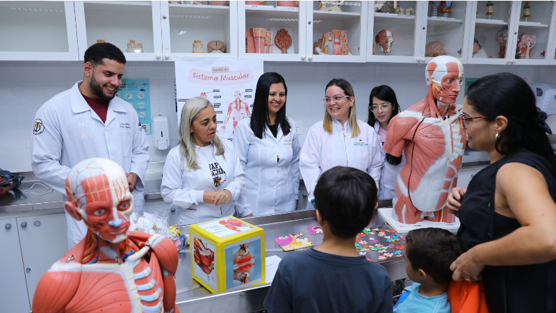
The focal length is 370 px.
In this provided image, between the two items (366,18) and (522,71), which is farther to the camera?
(522,71)

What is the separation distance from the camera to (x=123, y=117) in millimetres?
2186

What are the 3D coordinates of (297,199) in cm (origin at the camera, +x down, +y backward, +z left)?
(33, -275, -14)

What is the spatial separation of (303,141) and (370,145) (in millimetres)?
1264

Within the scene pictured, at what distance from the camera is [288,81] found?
3.39m

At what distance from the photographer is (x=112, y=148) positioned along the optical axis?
211 centimetres

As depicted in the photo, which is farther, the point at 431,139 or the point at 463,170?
the point at 463,170

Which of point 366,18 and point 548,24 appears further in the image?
point 548,24

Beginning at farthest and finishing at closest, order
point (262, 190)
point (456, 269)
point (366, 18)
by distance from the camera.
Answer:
point (366, 18) > point (262, 190) > point (456, 269)

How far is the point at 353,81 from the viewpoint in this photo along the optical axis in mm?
3633

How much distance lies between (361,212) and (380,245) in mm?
691

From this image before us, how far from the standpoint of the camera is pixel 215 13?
2836 millimetres

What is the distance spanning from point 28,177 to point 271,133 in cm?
189

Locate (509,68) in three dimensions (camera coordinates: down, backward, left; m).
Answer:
(-1.00, -4.15, -2.62)

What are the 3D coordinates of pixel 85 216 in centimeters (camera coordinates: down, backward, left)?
(13, -78, 41)

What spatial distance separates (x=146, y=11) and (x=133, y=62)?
1.51ft

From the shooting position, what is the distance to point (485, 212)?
102 cm

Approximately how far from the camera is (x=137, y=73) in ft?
9.68

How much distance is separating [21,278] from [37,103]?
1243mm

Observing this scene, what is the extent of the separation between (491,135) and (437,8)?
2.72 meters

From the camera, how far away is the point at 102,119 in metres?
2.10

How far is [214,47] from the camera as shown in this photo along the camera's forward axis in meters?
2.85

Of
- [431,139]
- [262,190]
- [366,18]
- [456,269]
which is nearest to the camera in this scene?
[456,269]
